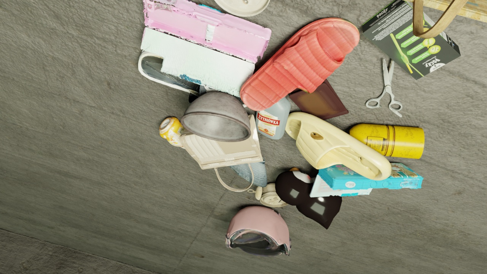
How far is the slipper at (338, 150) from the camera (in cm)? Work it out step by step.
Edge pixels: (287, 119), (388, 177)
Actual size parallel to the image plane ≈ 25.6 cm
Size in pixels = √((388 − 287)² + (177 − 119)²) = 116 px
Focal length ≈ 350 px
Distance = focal length × actual size ÷ size in pixels = 350 × 25.6 ÷ 116 = 77.2 cm
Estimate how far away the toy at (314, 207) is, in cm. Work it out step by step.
Edge pixels: (278, 175), (336, 214)
Actual size parallel to the image plane ≈ 19.7 cm
Size in pixels = √((336 − 278)² + (214 − 175)²) = 70 px
Distance = focal length × actual size ÷ size in pixels = 350 × 19.7 ÷ 70 = 98.5 cm
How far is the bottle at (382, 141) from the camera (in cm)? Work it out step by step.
Edge pixels: (349, 134), (424, 140)
Actual size parallel to the image plane ≈ 16.8 cm
Size in pixels = √((424 − 349)² + (140 − 134)²) = 75 px
Distance = focal length × actual size ÷ size in pixels = 350 × 16.8 ÷ 75 = 78.4 cm
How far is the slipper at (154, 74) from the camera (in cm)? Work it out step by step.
Edge pixels: (141, 50), (209, 91)
Actual size parallel to the image plane ≈ 17.3 cm
Size in pixels = √((209 − 141)² + (91 − 50)²) = 79 px
Distance = focal length × actual size ÷ size in pixels = 350 × 17.3 ÷ 79 = 76.6 cm
